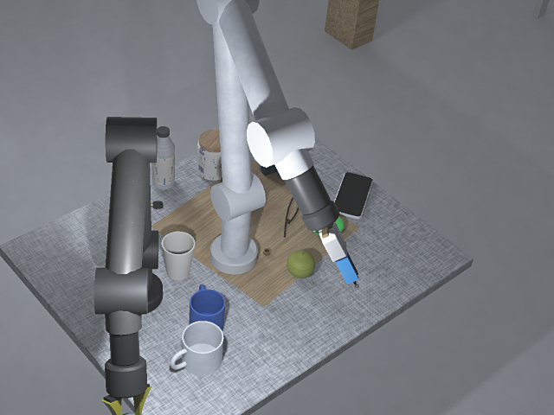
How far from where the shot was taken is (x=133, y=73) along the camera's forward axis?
4074 mm

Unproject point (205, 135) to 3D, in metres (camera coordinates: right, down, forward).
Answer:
(-0.180, -0.182, 2.345)

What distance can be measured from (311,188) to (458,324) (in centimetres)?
166.0

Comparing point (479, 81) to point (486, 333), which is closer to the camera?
point (486, 333)

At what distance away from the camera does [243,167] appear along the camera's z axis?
1.98 meters

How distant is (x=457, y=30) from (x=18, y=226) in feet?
7.74

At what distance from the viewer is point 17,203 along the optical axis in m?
3.43

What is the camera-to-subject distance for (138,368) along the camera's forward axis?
166.1cm

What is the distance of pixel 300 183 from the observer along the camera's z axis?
1.67 metres

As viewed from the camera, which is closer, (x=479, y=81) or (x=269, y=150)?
(x=269, y=150)

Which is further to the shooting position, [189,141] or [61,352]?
[189,141]

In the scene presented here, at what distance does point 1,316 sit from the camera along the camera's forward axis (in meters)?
3.04

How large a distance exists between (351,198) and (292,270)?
32.5 cm

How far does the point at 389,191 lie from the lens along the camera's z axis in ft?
11.96

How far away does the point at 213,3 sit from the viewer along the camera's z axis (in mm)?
1755

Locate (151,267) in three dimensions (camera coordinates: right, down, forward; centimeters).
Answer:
(-26.5, 12.7, 196.4)

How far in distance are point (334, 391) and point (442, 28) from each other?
2.26 meters
